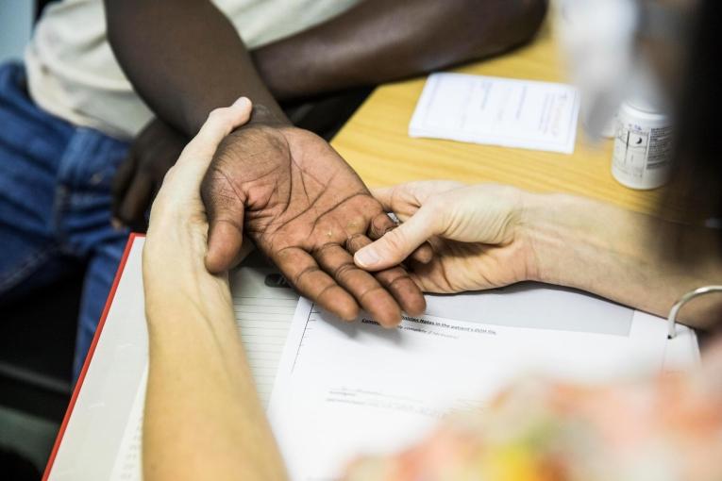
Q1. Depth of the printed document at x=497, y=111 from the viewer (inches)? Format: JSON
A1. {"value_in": 41.8}

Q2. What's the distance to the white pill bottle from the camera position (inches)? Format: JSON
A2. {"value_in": 36.5}

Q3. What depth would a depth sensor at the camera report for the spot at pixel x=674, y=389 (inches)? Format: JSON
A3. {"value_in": 22.3}

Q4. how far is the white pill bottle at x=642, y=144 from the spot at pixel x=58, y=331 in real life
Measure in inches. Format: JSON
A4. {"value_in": 24.3}

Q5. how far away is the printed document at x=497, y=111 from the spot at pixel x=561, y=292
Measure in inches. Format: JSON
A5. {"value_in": 9.1}

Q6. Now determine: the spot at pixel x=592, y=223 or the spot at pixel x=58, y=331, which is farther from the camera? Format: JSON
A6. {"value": "spot at pixel x=58, y=331"}

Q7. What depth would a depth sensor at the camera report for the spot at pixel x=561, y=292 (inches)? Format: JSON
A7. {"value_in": 35.5}

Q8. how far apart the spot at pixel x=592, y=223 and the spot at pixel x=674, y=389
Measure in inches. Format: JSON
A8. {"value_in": 14.1}

